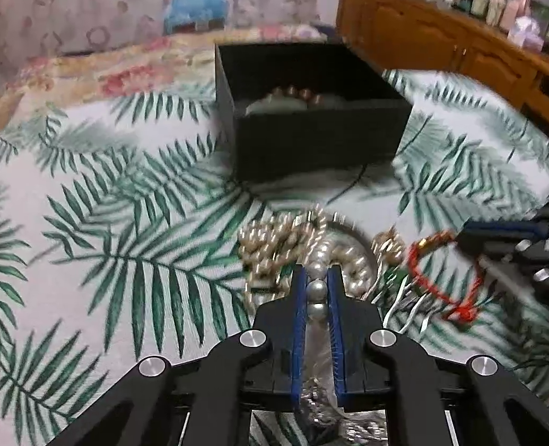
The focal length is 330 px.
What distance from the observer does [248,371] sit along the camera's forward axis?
0.248 ft

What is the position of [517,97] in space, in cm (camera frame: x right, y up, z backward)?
(94.0, 48.0, -94.4)

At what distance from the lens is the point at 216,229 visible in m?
0.200

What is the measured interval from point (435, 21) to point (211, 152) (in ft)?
5.070

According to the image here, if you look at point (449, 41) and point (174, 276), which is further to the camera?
point (449, 41)

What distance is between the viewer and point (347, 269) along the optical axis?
164 mm

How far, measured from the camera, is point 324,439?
124mm

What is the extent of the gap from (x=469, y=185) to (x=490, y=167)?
0.050 meters

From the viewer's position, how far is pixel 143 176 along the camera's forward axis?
8.95 inches

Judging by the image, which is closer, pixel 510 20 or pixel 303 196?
pixel 303 196

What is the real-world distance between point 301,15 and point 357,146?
2.100m

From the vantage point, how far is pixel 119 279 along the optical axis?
6.80 inches

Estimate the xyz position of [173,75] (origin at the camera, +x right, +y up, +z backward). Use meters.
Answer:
(-0.351, 0.482, -0.978)

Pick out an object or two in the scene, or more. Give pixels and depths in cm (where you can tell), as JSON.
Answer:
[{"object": "pearl strand", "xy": [315, 299]}, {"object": "black open box", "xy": [317, 119], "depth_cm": 19.8}, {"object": "red braided bracelet", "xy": [445, 279]}, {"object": "wooden cabinet", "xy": [465, 51], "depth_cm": 110.9}]

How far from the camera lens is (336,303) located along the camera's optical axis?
98 mm

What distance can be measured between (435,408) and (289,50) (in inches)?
11.85

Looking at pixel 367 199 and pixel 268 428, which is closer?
pixel 268 428

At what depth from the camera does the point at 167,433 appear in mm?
60
